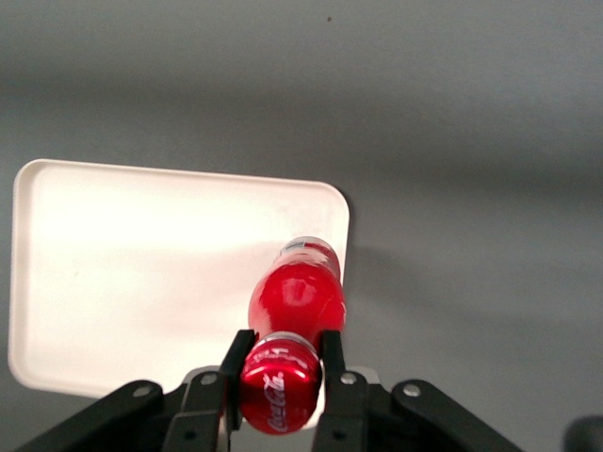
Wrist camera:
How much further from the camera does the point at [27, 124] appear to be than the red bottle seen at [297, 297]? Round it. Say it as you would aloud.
Twenty-three centimetres

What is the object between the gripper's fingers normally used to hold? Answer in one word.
Drinks

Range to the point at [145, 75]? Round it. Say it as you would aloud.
Thirty-eight centimetres

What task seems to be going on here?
The gripper seems to be picking up a bottle from a tray or placing it there.

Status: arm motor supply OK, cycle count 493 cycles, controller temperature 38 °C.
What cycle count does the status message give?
The status message gives a cycle count of 493 cycles.

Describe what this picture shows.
A black gripper holds a red Coca-Cola bottle by its cap end over a pale tray on a grey surface.

